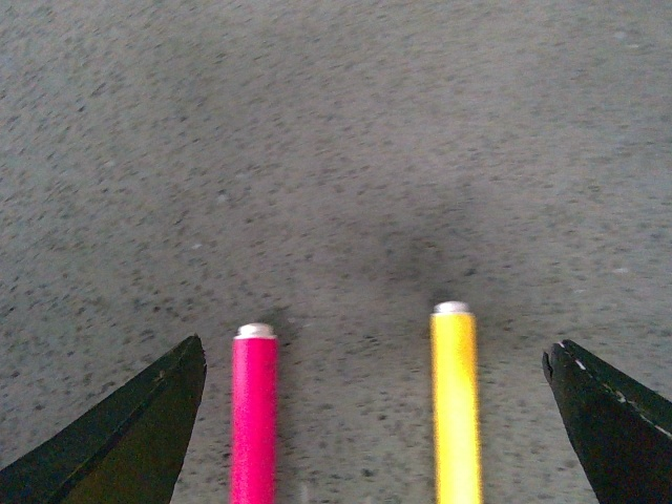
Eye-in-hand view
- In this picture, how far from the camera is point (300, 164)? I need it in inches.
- 7.2 inches
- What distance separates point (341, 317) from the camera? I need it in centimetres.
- 16.6 centimetres
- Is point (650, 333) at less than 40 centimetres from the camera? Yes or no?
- Yes
